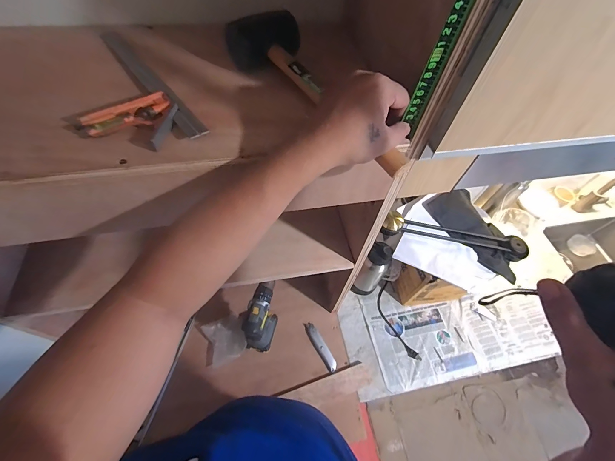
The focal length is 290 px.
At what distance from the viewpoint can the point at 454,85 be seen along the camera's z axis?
0.301 metres

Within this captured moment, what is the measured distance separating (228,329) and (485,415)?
1.588m

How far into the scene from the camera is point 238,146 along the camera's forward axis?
13.13 inches

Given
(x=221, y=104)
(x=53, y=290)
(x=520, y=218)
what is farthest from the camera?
(x=520, y=218)

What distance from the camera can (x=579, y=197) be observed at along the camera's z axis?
129.4 centimetres

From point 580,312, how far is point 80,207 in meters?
0.501

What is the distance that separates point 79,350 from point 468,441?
6.251ft

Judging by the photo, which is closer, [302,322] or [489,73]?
[489,73]

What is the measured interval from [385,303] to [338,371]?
0.279 m

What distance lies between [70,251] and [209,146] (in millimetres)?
494

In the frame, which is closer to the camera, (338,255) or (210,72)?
(210,72)

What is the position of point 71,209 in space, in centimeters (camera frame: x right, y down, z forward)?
(-28.4, -2.6, 34.5)

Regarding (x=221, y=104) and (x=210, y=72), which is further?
(x=210, y=72)

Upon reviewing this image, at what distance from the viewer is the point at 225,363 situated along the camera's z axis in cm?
83.6

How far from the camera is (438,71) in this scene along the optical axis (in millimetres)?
287

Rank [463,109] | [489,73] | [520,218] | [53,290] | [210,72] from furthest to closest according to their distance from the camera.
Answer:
1. [520,218]
2. [53,290]
3. [210,72]
4. [463,109]
5. [489,73]

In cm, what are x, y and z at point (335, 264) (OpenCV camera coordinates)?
(6.4, 7.9, 65.7)

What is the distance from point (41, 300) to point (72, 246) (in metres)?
0.117

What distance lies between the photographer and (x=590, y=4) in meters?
0.237

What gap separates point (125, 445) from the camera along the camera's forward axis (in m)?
0.242

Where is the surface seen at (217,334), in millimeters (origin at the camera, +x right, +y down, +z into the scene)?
(-275, 319, 881)

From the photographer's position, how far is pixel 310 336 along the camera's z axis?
0.898m

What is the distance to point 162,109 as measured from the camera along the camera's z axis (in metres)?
0.344
